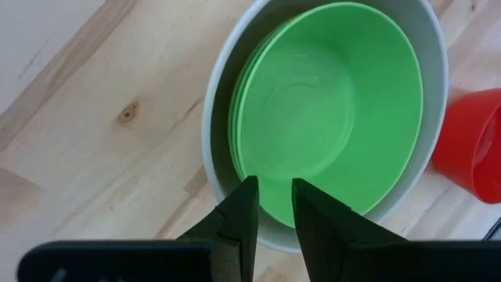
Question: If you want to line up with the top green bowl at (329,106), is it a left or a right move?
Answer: right

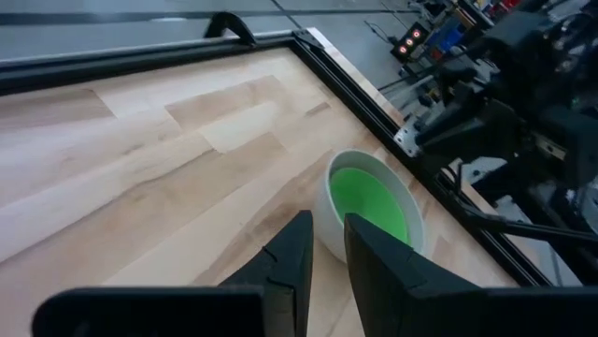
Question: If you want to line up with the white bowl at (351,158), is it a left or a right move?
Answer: right

